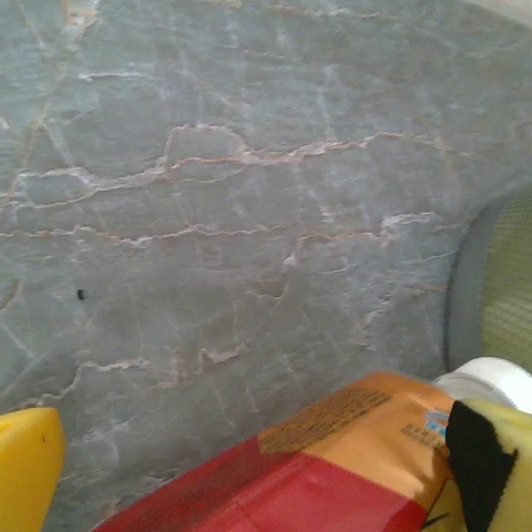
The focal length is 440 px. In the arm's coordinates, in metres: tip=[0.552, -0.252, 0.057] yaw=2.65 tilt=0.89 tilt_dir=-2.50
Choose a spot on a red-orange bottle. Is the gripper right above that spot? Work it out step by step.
Red-orange bottle: pixel (339, 467)
Going straight down, the gripper lands at: (191, 425)
Gap right in the picture ≈ 0.010 m
Gap up in the picture ≈ -0.006 m
Picture right, in the arm's axes = (cos(yaw), sin(yaw)) = (cos(2.65), sin(2.65)) = (-0.882, 0.472)
Picture up, in the arm's axes = (-sin(yaw), cos(yaw)) = (-0.472, -0.882)
Move = gap right × picture right + gap up × picture up = 0.010 × (-0.882, 0.472) + (-0.006) × (-0.472, -0.882) = (-0.006, 0.010) m
Goal = tip + move = (0.552, -0.252) + (-0.006, 0.010) = (0.546, -0.242) m
Distance to move = √((-0.006)² + 0.010²) = 0.012 m
Lined up (within 0.02 m)? 0.012 < 0.02, so yes
